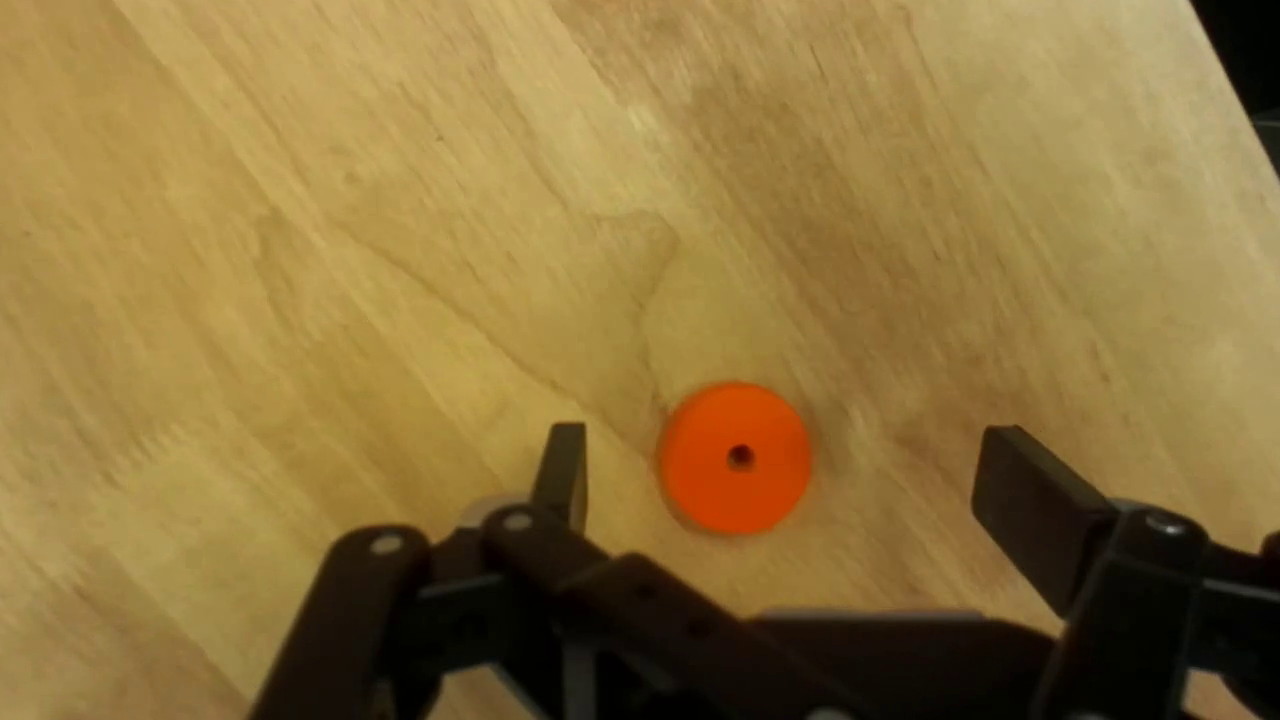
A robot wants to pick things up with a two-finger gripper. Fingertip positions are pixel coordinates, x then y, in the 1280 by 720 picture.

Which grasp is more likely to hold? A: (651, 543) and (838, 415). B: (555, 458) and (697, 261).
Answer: A

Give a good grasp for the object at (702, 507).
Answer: [[663, 549], [795, 355]]

